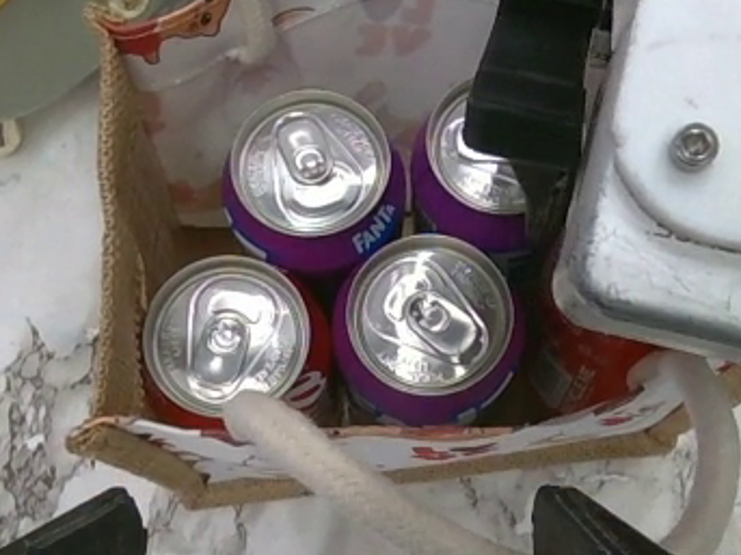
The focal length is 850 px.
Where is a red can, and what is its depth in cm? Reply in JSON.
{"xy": [582, 368], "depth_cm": 27.7}
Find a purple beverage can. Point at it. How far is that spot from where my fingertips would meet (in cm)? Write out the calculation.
Where the fingertips would meet: at (336, 507), depth ≈ 14.9 cm
Purple beverage can: at (424, 327), depth ≈ 27.3 cm
Ahead = object depth - fingertip depth = 27.3 - 14.9 = 12.4 cm
Right of the fingertips ≈ 2.2 cm
Down from the fingertips ≈ -4.3 cm
Straight-line distance = √(ahead² + right² + down²) = √(12.4² + 2.2² + (-4.3)²) = 13.3 cm
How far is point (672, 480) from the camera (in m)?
0.378
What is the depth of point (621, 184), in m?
0.112
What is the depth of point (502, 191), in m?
0.281
